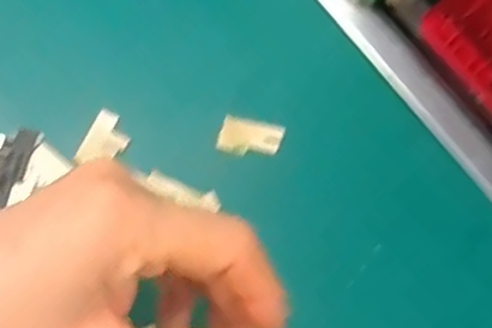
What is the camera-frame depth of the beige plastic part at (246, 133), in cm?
34.9
